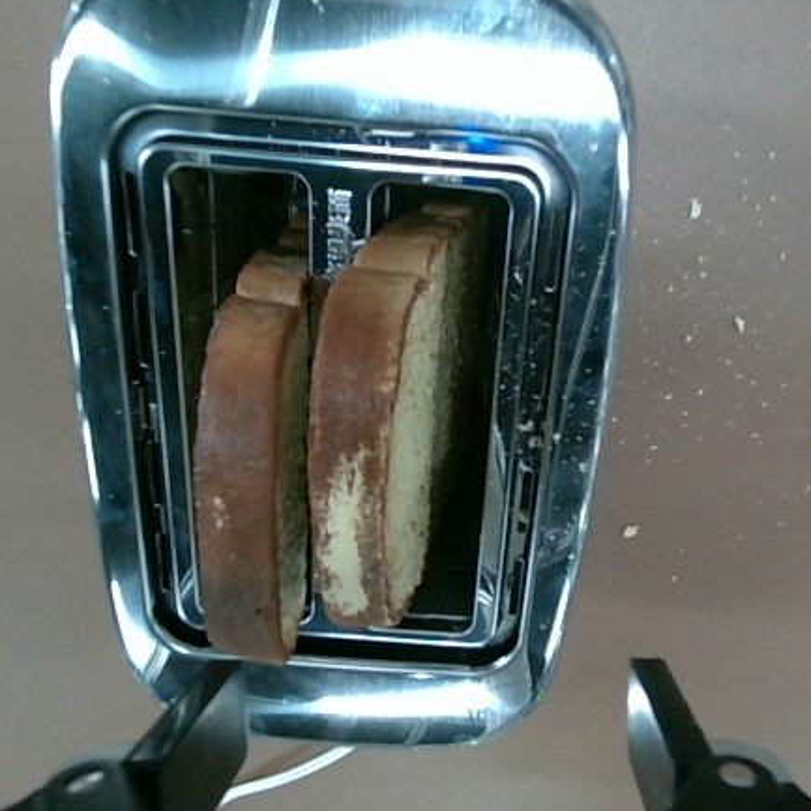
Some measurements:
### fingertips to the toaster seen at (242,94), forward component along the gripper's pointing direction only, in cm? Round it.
~2 cm.

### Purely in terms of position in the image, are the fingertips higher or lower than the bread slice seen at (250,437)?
Lower.

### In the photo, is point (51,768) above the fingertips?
No.

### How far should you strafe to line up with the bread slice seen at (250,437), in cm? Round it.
4 cm left.

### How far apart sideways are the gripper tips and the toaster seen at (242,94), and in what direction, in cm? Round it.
5 cm left.

